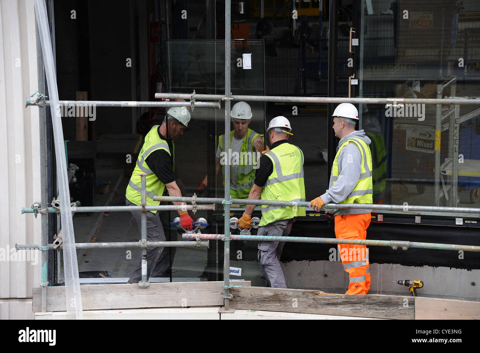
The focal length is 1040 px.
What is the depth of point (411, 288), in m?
12.20
